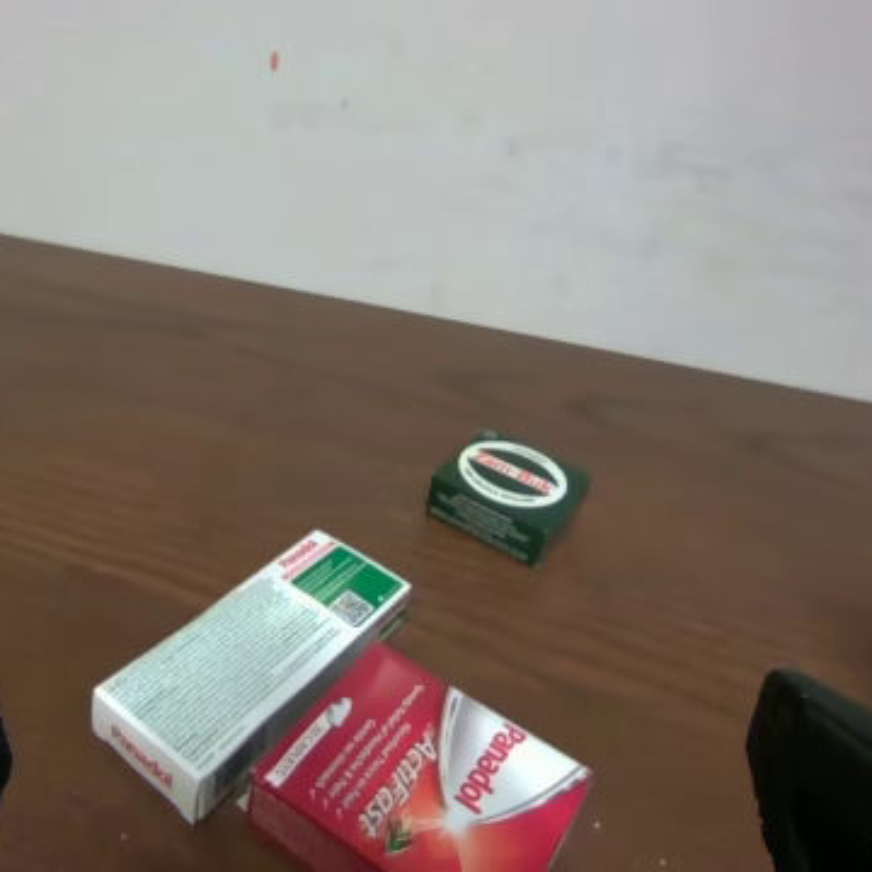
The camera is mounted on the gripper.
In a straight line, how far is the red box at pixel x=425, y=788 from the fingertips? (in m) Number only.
0.164
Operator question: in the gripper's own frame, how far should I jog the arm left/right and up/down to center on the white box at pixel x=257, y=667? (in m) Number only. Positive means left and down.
0.035, 0.122
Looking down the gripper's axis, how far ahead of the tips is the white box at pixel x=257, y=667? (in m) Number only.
0.142
